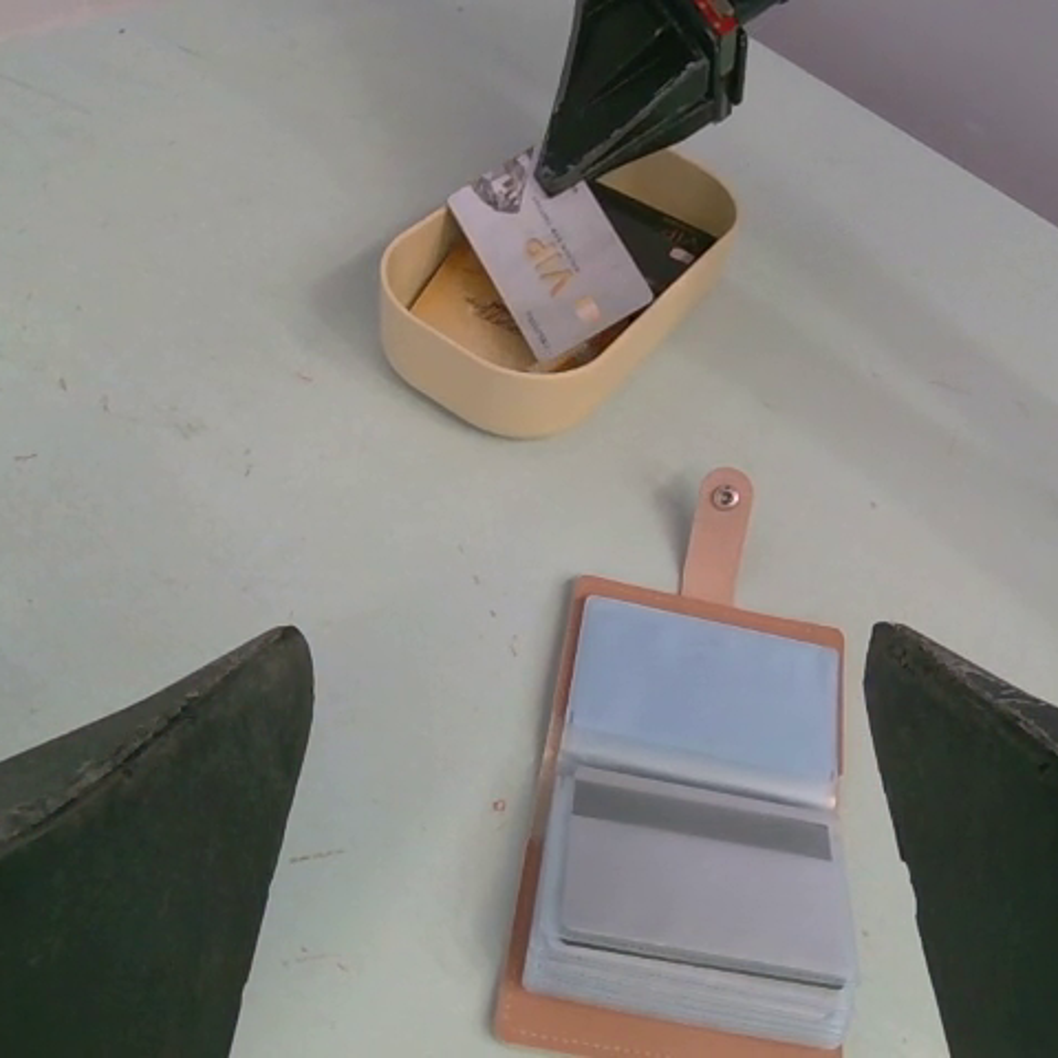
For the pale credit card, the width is 0.054 m.
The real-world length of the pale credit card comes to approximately 0.083 m.
